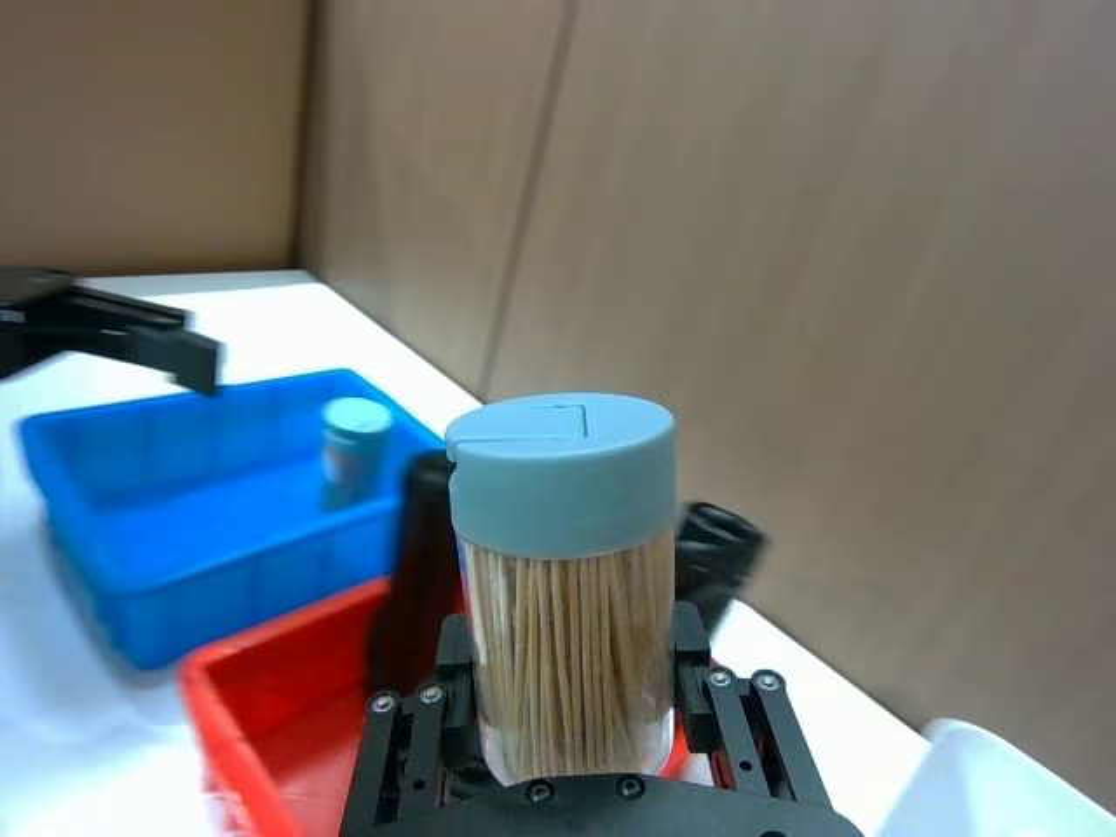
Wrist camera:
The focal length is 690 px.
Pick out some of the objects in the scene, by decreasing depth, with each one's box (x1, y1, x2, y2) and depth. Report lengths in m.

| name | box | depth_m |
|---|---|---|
| small jar | [323, 398, 392, 509] | 0.484 |
| blue plastic bin | [21, 370, 443, 670] | 0.479 |
| black plastic object | [366, 450, 462, 694] | 0.358 |
| red plastic bin | [183, 579, 387, 837] | 0.358 |
| white plastic bin | [879, 720, 1116, 837] | 0.342 |
| black plastic object | [675, 502, 766, 635] | 0.337 |
| black plastic object | [0, 267, 220, 394] | 0.222 |
| black plastic object | [340, 603, 860, 837] | 0.108 |
| small jar | [446, 394, 677, 785] | 0.103 |

